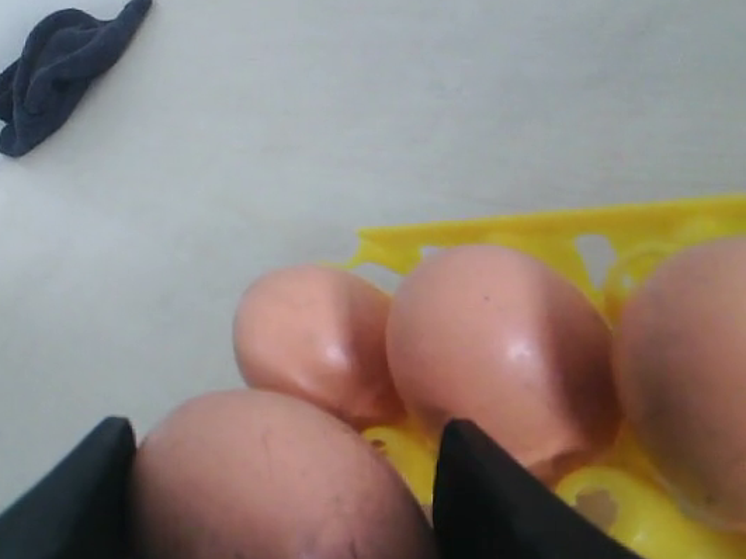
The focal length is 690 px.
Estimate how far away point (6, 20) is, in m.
0.70
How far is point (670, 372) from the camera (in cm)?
10.3
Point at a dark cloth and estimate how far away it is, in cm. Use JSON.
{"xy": [58, 68], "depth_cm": 63.4}
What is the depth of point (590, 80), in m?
0.24
